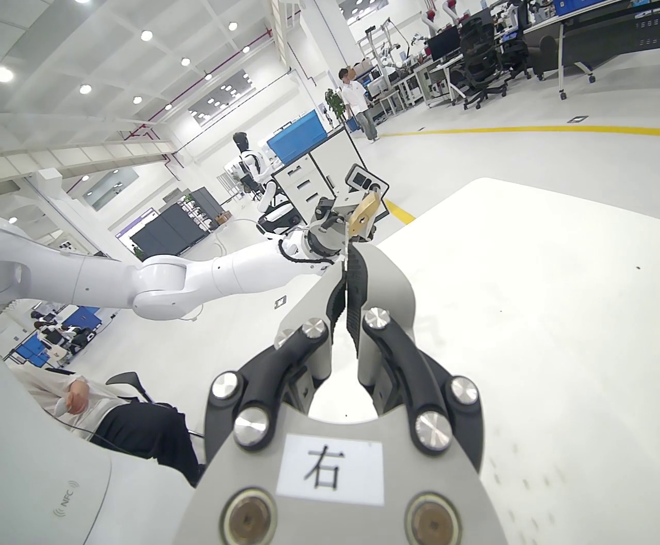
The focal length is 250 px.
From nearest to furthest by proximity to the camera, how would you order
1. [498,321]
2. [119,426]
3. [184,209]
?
[498,321] < [119,426] < [184,209]

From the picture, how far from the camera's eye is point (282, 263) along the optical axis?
45.7 centimetres

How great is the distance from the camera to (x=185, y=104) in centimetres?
608.8

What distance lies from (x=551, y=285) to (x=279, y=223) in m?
2.569

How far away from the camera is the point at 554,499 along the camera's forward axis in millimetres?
171

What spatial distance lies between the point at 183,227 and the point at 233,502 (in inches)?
275.92

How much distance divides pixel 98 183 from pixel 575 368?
8462 millimetres

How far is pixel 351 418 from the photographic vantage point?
0.331 meters

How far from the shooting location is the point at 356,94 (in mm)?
4924

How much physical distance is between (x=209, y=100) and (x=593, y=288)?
8.057 m

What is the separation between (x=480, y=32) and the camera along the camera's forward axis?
3299 millimetres

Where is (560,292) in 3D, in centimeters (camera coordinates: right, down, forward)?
(29.0, 4.5, 29.8)

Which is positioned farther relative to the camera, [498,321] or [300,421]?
[498,321]

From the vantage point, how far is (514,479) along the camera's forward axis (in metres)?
0.197

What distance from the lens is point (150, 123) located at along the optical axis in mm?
6036

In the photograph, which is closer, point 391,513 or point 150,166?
point 391,513

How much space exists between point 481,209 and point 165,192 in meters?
7.865

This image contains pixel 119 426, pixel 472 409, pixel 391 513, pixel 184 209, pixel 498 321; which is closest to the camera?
pixel 391 513

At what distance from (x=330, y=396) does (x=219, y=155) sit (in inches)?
297.73

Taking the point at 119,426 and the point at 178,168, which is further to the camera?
the point at 178,168

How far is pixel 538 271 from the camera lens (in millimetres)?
338

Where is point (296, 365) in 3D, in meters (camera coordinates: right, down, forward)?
(-0.013, 0.038, 0.085)

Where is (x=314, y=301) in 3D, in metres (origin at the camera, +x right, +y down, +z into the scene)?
(-0.008, 0.020, 0.111)
